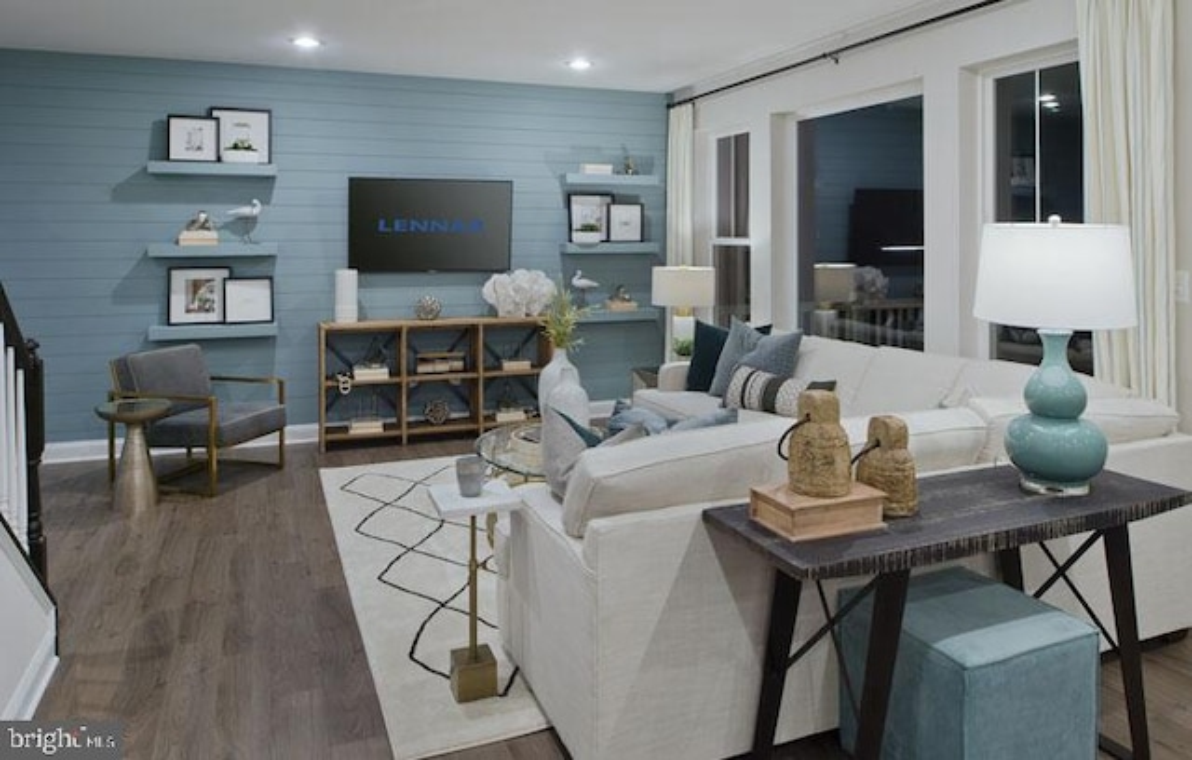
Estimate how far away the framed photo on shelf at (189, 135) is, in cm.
593.8
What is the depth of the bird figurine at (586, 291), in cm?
705.5
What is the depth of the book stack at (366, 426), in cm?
623.8
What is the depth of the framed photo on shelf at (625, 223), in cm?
708.2
